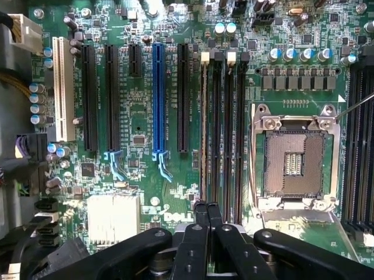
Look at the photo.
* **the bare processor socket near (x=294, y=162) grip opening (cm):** 5
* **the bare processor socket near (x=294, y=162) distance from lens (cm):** 20
